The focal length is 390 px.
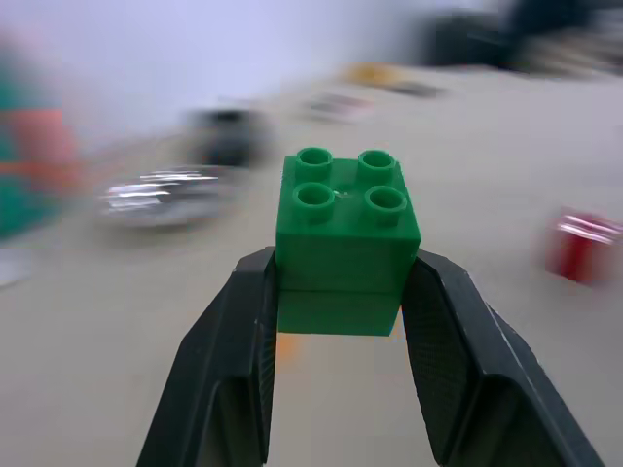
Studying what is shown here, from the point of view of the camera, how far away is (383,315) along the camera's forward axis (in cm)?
10.1

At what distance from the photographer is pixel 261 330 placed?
6.6 centimetres

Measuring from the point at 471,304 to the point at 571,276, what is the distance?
0.283 m

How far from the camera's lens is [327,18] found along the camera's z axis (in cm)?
81.6

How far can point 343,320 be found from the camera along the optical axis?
102 millimetres

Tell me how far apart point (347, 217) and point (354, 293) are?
0.020 m

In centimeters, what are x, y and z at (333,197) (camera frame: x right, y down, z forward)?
(0.5, -0.9, 8.5)

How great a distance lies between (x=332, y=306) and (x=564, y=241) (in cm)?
27.7

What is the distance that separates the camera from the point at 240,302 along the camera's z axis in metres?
0.071

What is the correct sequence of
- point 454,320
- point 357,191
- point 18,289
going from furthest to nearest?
point 18,289, point 357,191, point 454,320

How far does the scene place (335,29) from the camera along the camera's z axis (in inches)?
32.82

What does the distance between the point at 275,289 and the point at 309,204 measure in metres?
0.021

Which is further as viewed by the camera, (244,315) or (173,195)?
(173,195)

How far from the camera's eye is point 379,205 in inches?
3.60

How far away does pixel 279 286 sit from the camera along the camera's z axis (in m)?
0.094

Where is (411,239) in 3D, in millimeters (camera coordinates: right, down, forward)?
(21, 1, 82)

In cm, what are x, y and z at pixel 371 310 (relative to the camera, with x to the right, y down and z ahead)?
(1.6, 2.0, 9.9)

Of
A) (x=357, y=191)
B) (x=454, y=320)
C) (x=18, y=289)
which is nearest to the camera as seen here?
(x=454, y=320)

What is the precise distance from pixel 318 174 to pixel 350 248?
0.071 ft

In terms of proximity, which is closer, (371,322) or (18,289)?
(371,322)

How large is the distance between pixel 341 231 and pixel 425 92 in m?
0.864

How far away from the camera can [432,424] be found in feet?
0.238

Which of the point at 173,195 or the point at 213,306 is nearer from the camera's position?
the point at 213,306
